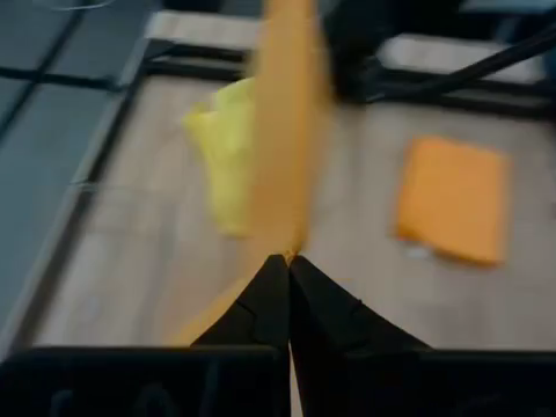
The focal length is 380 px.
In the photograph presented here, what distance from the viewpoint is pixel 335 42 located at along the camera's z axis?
1.878 feet

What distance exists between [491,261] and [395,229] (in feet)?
0.438

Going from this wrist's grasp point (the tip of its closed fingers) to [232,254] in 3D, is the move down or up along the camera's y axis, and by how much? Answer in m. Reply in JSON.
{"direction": "down", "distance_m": 0.042}

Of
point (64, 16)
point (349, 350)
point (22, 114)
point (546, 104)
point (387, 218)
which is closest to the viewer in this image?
point (349, 350)

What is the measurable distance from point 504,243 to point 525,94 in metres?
0.304

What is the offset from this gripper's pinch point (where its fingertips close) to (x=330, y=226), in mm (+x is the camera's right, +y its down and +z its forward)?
(70, 6, 433)

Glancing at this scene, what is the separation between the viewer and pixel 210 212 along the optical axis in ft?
1.761

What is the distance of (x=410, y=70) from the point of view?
0.698 m

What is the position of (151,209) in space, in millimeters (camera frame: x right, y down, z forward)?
(-185, 1, 535)

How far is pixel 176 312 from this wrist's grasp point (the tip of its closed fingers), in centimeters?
39.8

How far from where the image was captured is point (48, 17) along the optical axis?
2138 mm

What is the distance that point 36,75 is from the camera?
1.922 meters

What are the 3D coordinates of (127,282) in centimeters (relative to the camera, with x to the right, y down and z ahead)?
(-19.8, 9.7, 48.3)

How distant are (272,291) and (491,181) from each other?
60.5 cm

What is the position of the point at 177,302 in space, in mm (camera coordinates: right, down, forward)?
(-129, 121, 473)

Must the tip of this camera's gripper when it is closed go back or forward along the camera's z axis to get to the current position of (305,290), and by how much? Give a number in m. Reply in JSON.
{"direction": "back", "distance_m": 0.028}

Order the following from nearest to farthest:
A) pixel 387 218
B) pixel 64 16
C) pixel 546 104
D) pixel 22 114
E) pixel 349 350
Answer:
pixel 349 350, pixel 387 218, pixel 546 104, pixel 22 114, pixel 64 16

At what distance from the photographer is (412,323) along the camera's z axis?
0.483 m

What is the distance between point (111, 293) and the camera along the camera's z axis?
474 millimetres

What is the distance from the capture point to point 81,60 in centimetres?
198.7

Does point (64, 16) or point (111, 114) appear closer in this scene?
point (111, 114)

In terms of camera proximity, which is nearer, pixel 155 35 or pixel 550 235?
pixel 550 235

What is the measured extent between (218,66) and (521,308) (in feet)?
1.968

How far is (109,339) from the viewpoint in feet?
1.465

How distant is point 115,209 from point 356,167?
371 millimetres

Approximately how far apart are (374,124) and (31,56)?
214.7cm
